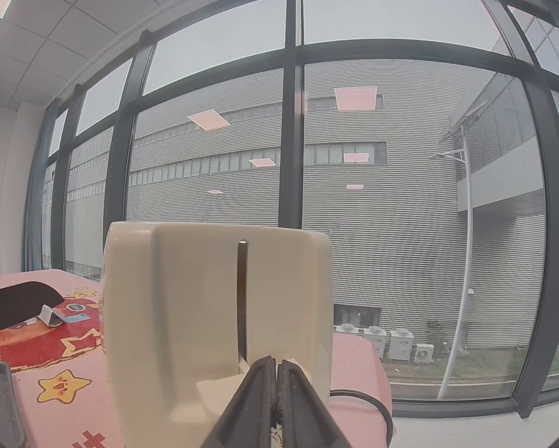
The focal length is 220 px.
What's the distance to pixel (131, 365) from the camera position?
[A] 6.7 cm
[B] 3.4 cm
A
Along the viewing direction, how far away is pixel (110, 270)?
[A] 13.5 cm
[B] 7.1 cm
B
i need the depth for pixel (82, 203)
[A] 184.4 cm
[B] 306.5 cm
A
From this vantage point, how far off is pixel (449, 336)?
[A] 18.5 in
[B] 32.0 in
B
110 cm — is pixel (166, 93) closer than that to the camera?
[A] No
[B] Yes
A
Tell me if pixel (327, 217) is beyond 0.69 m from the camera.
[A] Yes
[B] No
A
